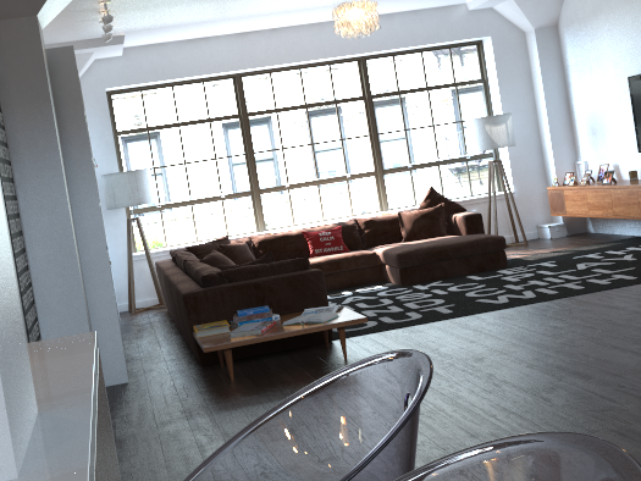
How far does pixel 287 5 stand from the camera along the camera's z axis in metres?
11.1

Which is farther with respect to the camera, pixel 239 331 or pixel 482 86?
pixel 482 86

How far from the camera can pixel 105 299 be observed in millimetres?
7684

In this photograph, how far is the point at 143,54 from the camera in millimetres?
12425

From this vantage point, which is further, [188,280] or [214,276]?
[188,280]

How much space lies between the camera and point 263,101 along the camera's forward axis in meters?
13.1

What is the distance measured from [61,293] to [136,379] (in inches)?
44.2

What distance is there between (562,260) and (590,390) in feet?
18.0

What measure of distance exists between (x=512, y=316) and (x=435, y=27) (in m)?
6.03

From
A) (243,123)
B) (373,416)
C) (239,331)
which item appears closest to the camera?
(373,416)

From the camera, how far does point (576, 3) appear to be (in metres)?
12.5

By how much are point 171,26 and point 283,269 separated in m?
4.16

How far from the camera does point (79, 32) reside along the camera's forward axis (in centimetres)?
1075

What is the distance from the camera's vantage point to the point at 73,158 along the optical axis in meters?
7.60

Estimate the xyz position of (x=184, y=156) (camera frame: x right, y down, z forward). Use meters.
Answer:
(-1.62, -1.00, 12.90)

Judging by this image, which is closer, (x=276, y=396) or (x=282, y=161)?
(x=276, y=396)

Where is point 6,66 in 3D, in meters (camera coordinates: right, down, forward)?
(-2.00, -1.11, 6.86)

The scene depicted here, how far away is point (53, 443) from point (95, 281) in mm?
5624

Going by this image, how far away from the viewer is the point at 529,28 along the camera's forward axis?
13.1 meters

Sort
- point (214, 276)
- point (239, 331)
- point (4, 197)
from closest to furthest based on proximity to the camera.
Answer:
point (4, 197), point (239, 331), point (214, 276)

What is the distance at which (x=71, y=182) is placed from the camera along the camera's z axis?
7.60 meters

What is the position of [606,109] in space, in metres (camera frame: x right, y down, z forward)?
(3.24, -1.49, 12.22)

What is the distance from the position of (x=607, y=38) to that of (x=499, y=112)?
187cm
